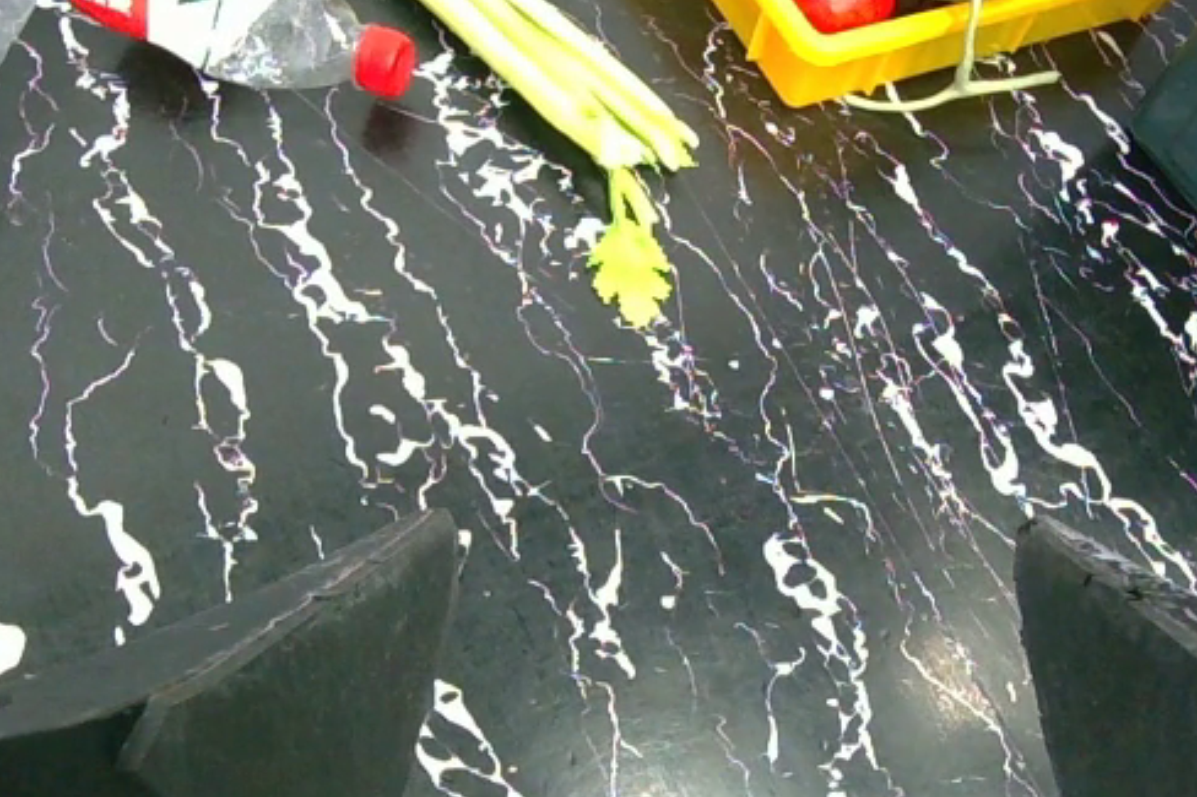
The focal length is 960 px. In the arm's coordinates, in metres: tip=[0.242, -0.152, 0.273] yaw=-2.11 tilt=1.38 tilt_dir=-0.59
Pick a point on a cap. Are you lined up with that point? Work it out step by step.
Cap: pixel (386, 55)
Going straight down, the gripper lands at: (565, 778)
Offset right in the image ≈ -0.121 m
Offset up in the image ≈ 0.318 m
Image right, in the arm's axes = (cos(yaw), sin(yaw)) = (cos(-2.11), sin(-2.11)) = (-0.513, -0.858)
Image up, in the arm's axes = (-sin(yaw), cos(yaw)) = (0.858, -0.513)
Move = offset right · image right + offset up · image up = -0.121 · (-0.513, -0.858) + 0.318 · (0.858, -0.513) = (0.335, -0.059) m
Goal = tip + move = (0.242, -0.152) + (0.335, -0.059) = (0.577, -0.211) m
Length of the move = √(0.335² + (-0.059)²) = 0.340 m
Lined up (within 0.02 m)? 0.340 ≥ 0.02, so no
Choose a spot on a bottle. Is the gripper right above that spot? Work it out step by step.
Bottle: pixel (251, 13)
Going straight down, the gripper lands at: (565, 778)
Offset right in the image ≈ -0.185 m
Offset up in the image ≈ 0.331 m
Image right, in the arm's axes = (cos(yaw), sin(yaw)) = (cos(-2.11), sin(-2.11)) = (-0.513, -0.858)
Image up, in the arm's axes = (-sin(yaw), cos(yaw)) = (0.858, -0.513)
Move = offset right · image right + offset up · image up = -0.185 · (-0.513, -0.858) + 0.331 · (0.858, -0.513) = (0.379, -0.011) m
Goal = tip + move = (0.242, -0.152) + (0.379, -0.011) = (0.621, -0.163) m
Length of the move = √(0.379² + (-0.011)²) = 0.379 m
Lined up (within 0.02 m)? 0.379 ≥ 0.02, so no
